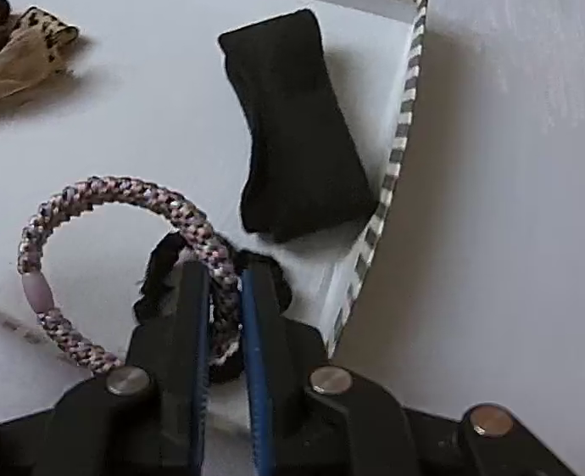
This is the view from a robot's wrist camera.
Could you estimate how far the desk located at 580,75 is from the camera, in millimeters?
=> 257 mm
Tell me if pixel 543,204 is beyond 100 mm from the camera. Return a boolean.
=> true
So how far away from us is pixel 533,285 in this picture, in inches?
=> 8.6 in
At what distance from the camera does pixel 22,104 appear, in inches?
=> 9.9 in
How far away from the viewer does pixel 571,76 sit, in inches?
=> 10.1 in
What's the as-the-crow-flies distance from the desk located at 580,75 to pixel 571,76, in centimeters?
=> 0.7 cm
